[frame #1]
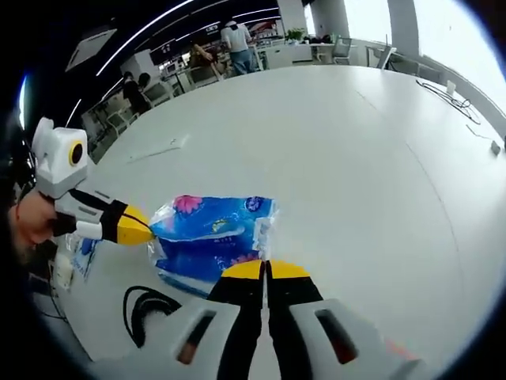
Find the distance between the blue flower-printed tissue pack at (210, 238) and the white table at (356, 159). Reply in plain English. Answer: My estimate is 21 cm.
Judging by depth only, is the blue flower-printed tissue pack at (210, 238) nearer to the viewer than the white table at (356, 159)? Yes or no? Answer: Yes
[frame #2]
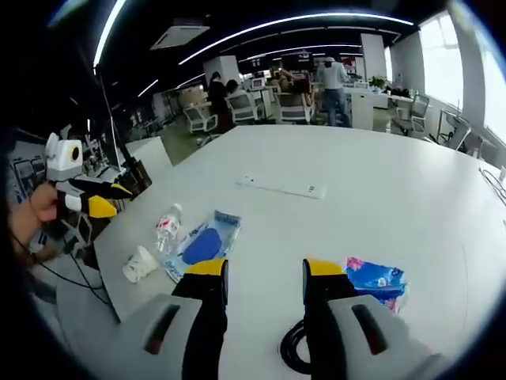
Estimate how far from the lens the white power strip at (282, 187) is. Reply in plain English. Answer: The white power strip at (282, 187) sits about 49 cm away.
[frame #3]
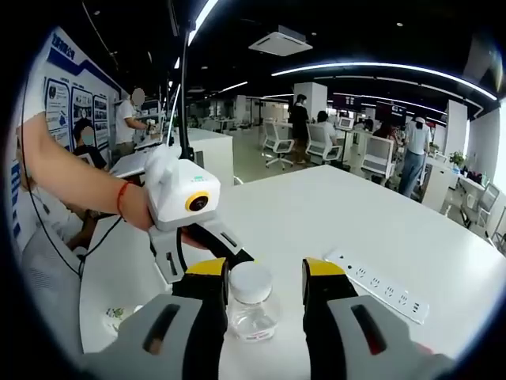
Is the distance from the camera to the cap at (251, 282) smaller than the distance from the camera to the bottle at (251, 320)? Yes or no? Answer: Yes
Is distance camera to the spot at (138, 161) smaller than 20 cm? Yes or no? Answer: No
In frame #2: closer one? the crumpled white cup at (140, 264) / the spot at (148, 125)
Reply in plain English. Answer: The crumpled white cup at (140, 264) sits closer.
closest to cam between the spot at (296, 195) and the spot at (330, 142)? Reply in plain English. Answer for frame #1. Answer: I'd say the spot at (296, 195).
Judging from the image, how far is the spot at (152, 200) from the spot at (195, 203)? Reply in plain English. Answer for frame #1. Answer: About 13 cm.
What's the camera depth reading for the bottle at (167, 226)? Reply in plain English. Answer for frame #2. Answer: Around 37 cm.
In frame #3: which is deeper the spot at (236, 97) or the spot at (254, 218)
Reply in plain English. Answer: The spot at (236, 97), by depth.
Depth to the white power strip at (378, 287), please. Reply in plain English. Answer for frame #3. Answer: It's 23 cm away.
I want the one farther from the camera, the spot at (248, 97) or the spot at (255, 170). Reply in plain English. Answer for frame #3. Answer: The spot at (248, 97), I'd say.
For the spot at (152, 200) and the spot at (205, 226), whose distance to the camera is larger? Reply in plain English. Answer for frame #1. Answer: Farther: the spot at (152, 200)
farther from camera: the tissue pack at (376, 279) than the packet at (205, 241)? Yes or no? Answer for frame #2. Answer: No
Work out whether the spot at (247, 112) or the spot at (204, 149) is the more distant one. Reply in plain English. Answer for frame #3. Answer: It's the spot at (247, 112).
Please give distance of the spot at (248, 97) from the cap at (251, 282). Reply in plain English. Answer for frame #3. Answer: Roughly 561 cm.
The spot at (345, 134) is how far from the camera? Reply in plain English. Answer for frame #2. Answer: The spot at (345, 134) sits about 75 cm away.
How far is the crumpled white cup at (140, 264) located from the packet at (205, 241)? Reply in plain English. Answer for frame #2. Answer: I get 18 cm.
